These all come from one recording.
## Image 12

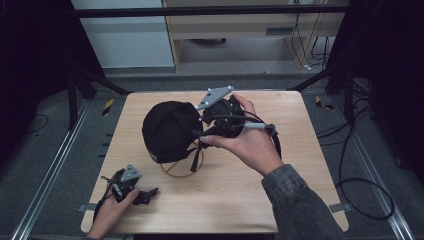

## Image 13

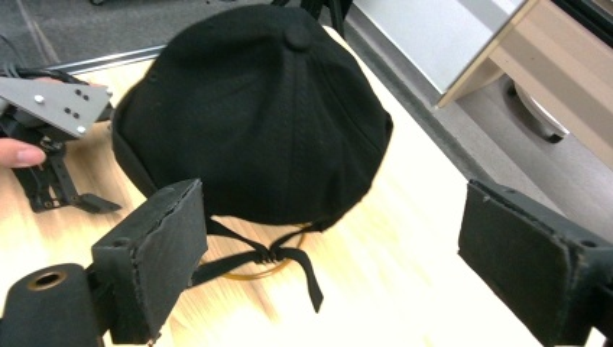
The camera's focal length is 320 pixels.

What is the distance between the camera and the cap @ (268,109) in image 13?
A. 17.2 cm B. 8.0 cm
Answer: A.
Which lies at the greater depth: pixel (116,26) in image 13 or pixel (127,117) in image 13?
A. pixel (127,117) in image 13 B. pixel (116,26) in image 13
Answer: B.
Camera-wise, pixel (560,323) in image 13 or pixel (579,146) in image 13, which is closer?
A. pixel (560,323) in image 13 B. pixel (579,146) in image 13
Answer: A.
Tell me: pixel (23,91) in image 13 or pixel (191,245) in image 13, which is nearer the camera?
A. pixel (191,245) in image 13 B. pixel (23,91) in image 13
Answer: A.
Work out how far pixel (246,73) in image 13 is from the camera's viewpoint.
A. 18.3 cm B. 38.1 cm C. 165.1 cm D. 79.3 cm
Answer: A.
